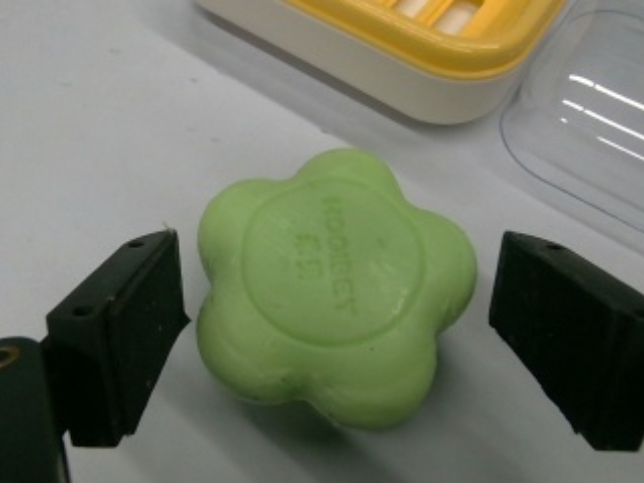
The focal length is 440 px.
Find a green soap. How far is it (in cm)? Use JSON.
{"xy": [339, 266], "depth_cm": 9.1}
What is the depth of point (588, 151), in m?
0.145
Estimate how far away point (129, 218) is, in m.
0.138
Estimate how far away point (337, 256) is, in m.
0.092
